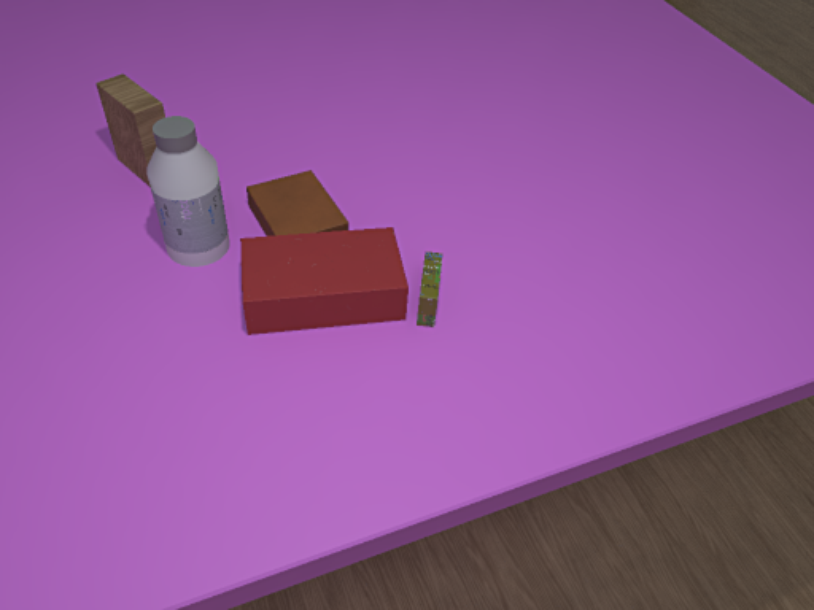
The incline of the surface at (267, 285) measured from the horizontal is 0°.
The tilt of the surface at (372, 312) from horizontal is 90°.
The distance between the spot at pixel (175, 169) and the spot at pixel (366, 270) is 0.161 m.
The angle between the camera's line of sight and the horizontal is 47°.
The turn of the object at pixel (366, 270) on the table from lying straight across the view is 10°.
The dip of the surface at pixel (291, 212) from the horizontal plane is 0°.
